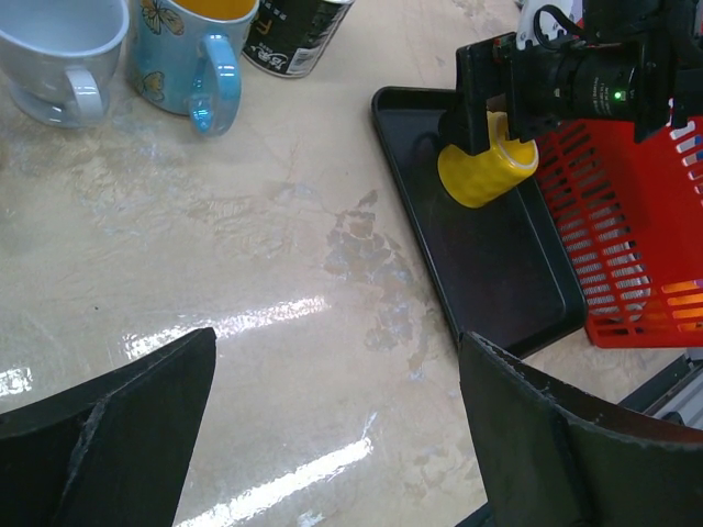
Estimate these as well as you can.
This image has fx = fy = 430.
- If the pale blue mug near (183,54) is struck on the side facing toward the black can near (291,33), which way does it get knocked from the camera's view, left or right?
(a) left
(b) right
- a
- To make the black can near (291,33)'s bounding box enclose the pale blue mug near (183,54) as well, do you extend it on the right or left side?
(a) right
(b) left
- b
